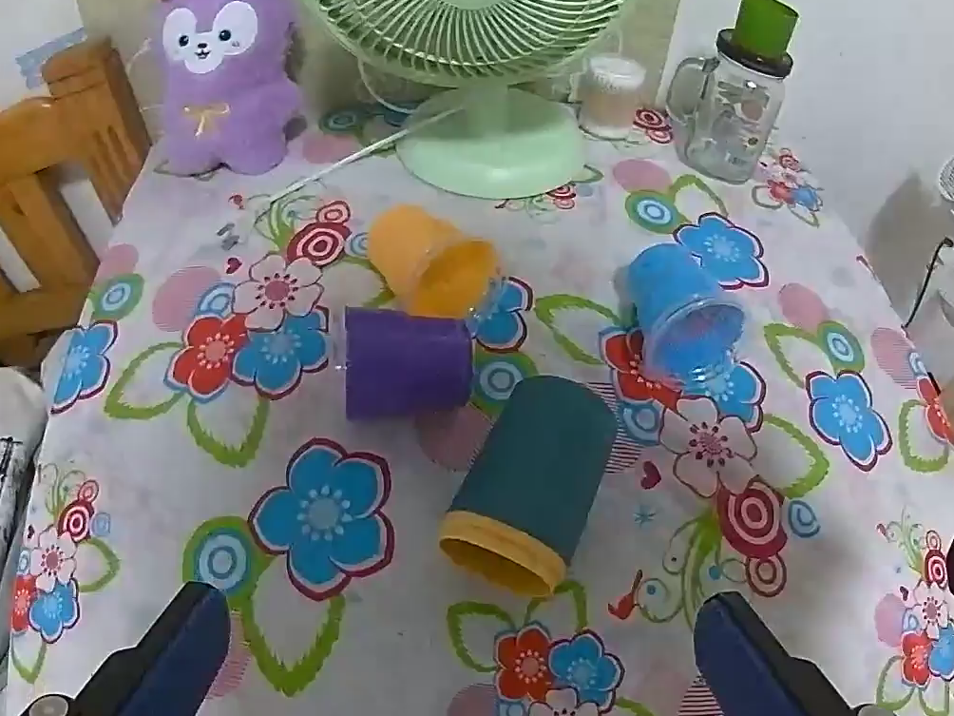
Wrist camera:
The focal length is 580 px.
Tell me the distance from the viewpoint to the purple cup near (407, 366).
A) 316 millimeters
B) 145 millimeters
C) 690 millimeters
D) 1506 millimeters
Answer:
A) 316 millimeters
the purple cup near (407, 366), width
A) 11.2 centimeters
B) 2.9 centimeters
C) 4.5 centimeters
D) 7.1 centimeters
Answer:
D) 7.1 centimeters
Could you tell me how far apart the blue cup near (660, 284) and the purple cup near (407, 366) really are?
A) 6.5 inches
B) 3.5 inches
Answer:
A) 6.5 inches
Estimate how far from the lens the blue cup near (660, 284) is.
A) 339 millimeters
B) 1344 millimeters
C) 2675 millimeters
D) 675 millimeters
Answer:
A) 339 millimeters
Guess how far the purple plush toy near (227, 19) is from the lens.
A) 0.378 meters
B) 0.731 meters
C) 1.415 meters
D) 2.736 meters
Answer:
A) 0.378 meters
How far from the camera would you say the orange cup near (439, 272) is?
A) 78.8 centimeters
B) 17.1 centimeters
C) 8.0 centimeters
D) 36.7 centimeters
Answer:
D) 36.7 centimeters
